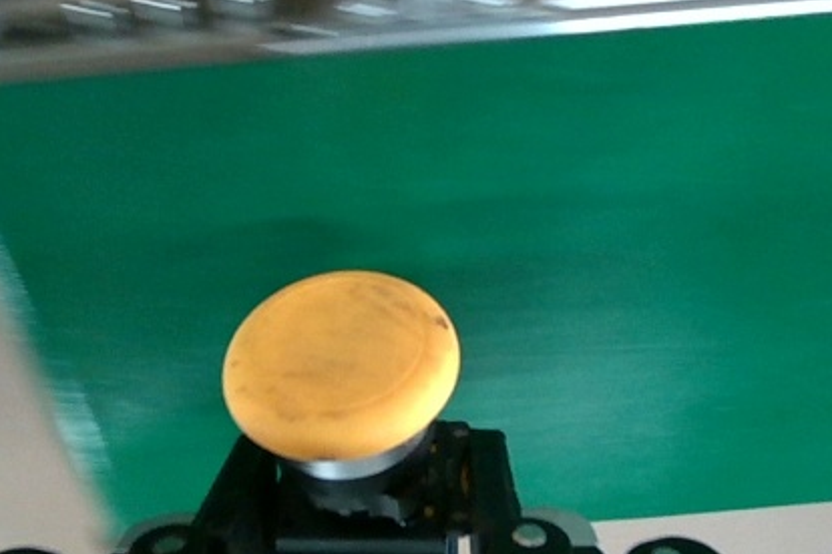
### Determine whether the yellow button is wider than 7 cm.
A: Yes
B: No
B

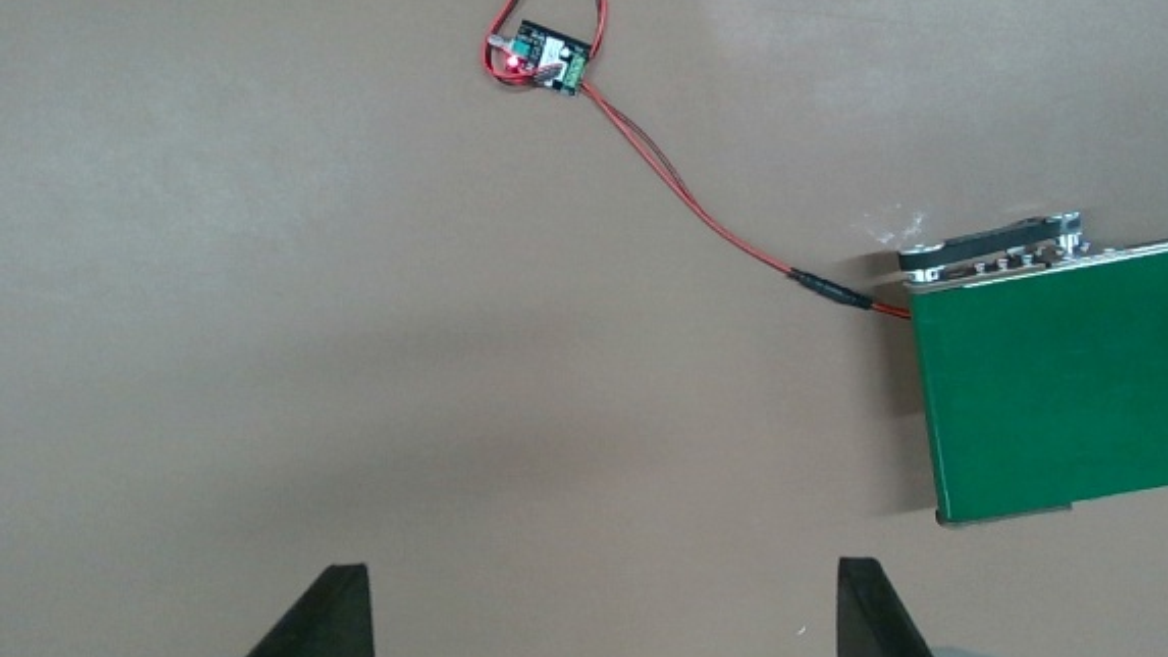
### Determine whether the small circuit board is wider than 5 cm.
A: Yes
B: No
B

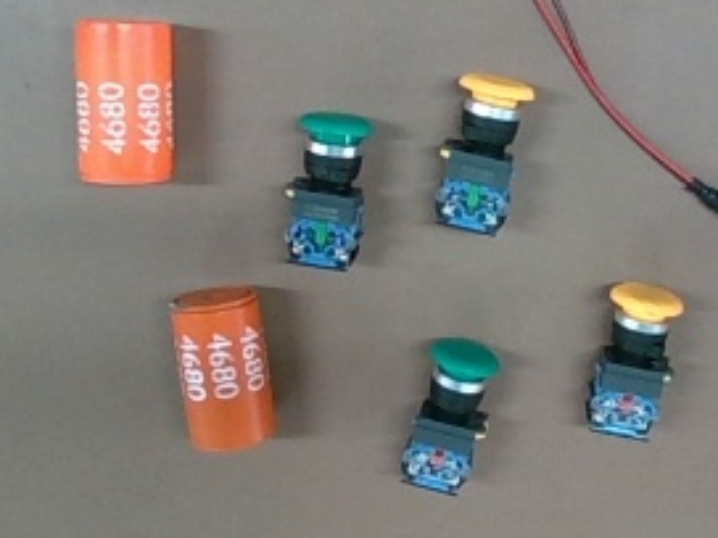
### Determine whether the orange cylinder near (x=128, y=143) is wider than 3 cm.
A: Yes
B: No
A

